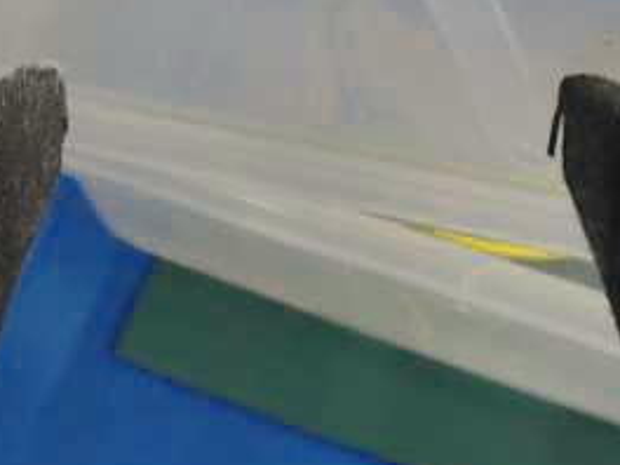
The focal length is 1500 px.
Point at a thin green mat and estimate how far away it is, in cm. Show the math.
Location: (391, 388)
Edge pixels: (391, 461), (426, 359)
Span in the image = sqrt((426 - 391)**2 + (461 - 359)**2) = 108 px
True span ~ 2.2 cm
Depth = focal length * true span / span in the image = 1500 * 2.2 / 108 = 30.6 cm
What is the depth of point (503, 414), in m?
0.30
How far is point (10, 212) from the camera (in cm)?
14.8
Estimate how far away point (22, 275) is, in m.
0.32
